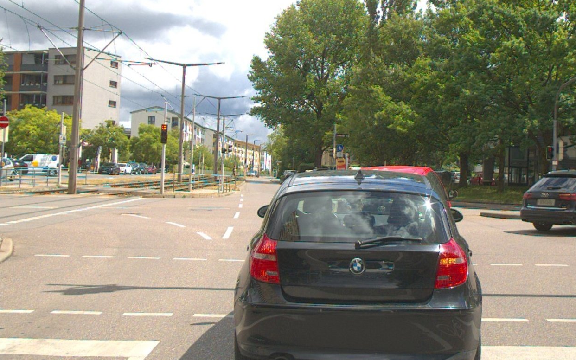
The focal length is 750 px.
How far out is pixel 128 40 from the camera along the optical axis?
3364cm

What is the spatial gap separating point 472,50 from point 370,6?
4128cm

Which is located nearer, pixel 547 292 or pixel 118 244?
pixel 547 292

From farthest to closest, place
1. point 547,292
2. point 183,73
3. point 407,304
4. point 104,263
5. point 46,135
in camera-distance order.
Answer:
1. point 46,135
2. point 183,73
3. point 104,263
4. point 547,292
5. point 407,304

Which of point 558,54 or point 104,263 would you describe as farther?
point 558,54

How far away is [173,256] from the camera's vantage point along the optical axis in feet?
39.1

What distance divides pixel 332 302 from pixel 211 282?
198 inches

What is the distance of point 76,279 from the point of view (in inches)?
374

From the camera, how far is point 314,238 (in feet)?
15.6

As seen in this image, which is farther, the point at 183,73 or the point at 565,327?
the point at 183,73

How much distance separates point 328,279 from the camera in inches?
181

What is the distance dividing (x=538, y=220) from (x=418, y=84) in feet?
95.9

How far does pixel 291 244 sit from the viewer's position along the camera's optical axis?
4.77m

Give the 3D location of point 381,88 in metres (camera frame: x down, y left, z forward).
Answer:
(-5.26, -5.68, 44.88)

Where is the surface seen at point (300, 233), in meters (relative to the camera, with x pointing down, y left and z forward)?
(0.33, -0.08, 4.91)

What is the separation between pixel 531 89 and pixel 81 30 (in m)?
23.8

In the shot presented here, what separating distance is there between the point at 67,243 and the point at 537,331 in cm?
907

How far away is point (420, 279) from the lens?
4606 mm

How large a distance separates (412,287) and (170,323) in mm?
3291

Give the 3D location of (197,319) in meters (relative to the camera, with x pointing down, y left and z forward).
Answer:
(1.28, 0.87, 7.29)

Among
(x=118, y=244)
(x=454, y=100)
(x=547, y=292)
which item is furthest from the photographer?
(x=454, y=100)

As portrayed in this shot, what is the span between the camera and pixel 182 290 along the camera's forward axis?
887 centimetres

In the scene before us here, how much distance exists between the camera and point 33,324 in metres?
6.99
